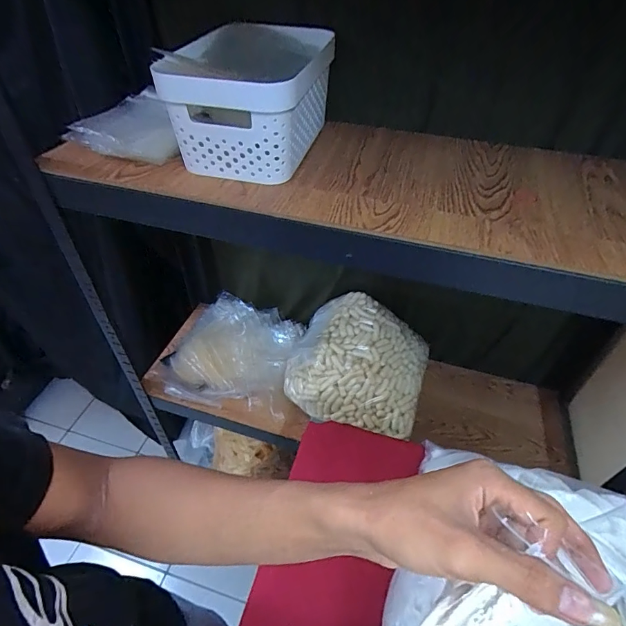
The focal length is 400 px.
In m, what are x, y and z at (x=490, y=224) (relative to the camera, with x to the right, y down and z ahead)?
(0.207, -0.103, 0.469)

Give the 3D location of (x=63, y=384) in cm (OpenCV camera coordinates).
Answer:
(-89.5, 25.6, 144.7)

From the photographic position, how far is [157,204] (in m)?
0.504

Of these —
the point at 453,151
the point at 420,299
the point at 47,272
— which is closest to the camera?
the point at 453,151

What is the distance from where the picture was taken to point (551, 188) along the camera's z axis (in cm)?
53.2

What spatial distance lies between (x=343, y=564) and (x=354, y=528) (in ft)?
0.969

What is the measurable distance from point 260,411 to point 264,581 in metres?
0.393

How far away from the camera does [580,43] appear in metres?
0.518

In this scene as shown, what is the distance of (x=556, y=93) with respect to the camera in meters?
0.569

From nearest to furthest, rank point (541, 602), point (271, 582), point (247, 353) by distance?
point (541, 602) → point (271, 582) → point (247, 353)

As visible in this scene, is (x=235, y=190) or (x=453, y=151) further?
(x=453, y=151)

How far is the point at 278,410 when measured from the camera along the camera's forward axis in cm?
84.4

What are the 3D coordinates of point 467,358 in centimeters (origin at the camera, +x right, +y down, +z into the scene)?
(35.2, 10.3, 91.9)

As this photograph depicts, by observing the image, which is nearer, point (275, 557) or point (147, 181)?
point (275, 557)

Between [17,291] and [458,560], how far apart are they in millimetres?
1434

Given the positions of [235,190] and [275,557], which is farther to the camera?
[235,190]

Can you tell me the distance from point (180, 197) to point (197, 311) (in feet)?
1.852

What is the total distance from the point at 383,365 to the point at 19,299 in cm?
117.1

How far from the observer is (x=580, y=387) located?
864 mm

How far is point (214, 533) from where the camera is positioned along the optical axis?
0.945 feet

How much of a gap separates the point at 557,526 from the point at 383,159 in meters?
0.502

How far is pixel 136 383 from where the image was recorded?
869mm

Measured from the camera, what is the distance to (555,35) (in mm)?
516
